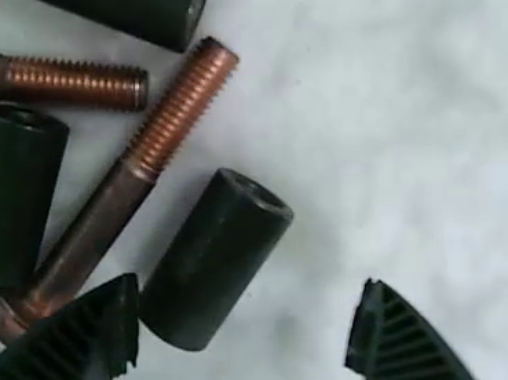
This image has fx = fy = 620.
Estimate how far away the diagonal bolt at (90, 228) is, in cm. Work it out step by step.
Actual size ≈ 8.0 cm
Endpoints: (4, 340), (229, 49)
Size in the image = √((229 - 4)² + (340 - 49)²) = 368 px
Distance from the camera = focal length × actual size / size in the image = 620 × 8.0 / 368 = 13.5 cm
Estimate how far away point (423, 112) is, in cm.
12.5
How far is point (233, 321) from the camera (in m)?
0.143
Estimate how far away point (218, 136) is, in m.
0.132
